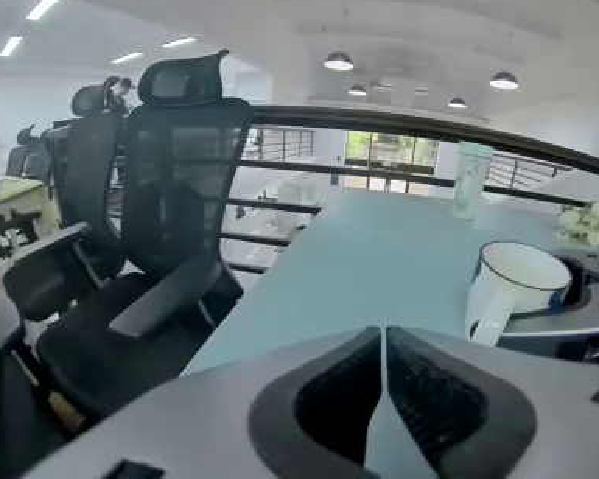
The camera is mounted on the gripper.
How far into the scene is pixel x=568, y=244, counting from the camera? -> 307 millimeters
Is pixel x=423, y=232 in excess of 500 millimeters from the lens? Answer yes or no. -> no
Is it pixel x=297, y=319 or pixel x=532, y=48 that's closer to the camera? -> pixel x=297, y=319
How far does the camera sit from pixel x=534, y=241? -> 341 millimeters
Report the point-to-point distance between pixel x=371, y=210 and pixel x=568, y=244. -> 495 millimeters
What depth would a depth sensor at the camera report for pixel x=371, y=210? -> 528 millimeters
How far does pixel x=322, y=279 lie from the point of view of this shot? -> 293 millimeters
